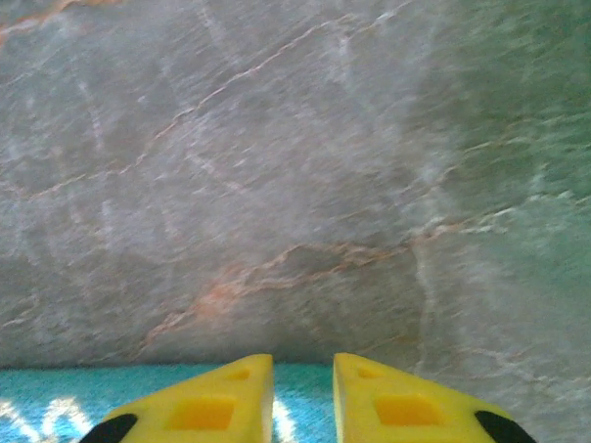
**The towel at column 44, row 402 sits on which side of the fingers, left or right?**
left

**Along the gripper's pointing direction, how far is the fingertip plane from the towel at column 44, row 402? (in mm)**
15

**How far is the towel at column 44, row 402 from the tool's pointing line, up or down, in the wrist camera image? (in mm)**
30 down

